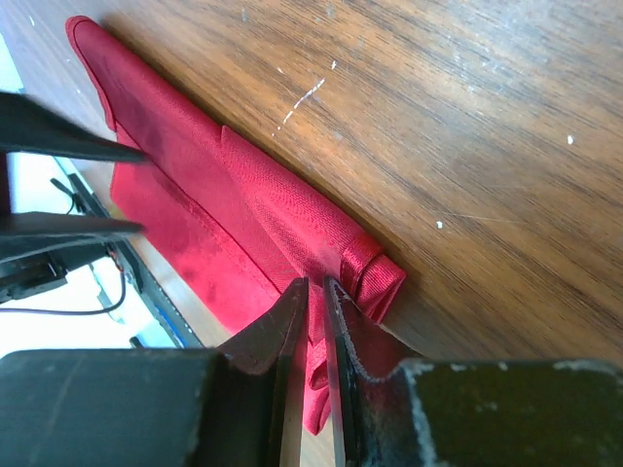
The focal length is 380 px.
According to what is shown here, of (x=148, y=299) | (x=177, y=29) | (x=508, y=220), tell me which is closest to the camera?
(x=508, y=220)

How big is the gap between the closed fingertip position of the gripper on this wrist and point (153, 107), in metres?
0.122

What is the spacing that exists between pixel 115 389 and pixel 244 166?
121 mm

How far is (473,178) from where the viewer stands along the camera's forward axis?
0.292ft

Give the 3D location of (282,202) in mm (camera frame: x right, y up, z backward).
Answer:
(-13, 13, -136)

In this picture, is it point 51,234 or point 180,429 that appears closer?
point 180,429

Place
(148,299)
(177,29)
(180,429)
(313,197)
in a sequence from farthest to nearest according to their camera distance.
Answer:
(148,299), (177,29), (313,197), (180,429)

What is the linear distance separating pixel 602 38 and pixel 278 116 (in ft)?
0.310

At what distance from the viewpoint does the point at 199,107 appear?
0.175 m

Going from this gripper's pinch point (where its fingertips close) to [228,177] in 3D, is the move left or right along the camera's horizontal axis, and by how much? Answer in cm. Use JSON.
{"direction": "left", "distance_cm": 3.9}

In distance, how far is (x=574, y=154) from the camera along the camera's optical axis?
0.234 feet

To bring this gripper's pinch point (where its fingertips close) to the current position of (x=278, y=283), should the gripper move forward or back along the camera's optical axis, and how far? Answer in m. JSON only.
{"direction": "forward", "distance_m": 0.032}

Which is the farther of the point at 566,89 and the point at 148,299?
the point at 148,299

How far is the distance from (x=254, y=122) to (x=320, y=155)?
0.121ft

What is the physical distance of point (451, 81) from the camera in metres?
0.083

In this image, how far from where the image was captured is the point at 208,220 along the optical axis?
0.208 meters

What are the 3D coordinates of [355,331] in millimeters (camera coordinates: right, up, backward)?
(9, -22, -93)

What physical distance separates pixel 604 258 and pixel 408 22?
0.064m

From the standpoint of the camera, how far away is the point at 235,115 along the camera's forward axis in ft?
0.508

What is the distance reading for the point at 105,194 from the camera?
0.446 metres

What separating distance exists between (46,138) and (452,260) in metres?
0.185

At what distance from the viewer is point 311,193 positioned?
0.132m

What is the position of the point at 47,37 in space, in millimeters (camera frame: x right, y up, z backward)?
(-236, 175, -328)

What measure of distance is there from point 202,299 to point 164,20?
0.554 ft

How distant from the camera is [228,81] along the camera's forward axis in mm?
147

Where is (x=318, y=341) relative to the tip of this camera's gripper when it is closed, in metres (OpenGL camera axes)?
(0.001, -0.025, -0.012)

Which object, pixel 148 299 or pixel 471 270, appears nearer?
pixel 471 270
